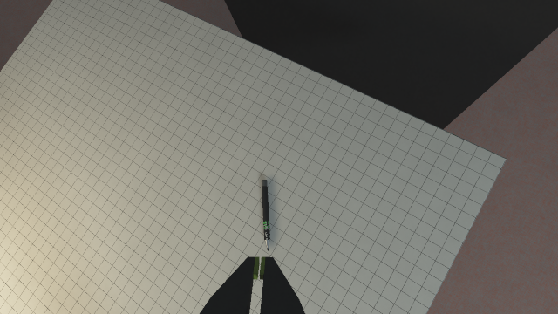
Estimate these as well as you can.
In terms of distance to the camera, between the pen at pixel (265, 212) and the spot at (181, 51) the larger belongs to the spot at (181, 51).
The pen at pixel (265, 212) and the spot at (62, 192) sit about 35.0cm from each other.
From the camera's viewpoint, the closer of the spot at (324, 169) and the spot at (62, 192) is the spot at (324, 169).
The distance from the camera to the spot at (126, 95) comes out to 50.9cm.
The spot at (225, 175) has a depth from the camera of 44.4cm.
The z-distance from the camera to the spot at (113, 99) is 51.2cm.
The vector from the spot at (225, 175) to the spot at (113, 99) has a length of 25.2cm.
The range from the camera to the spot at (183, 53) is 50.7cm.
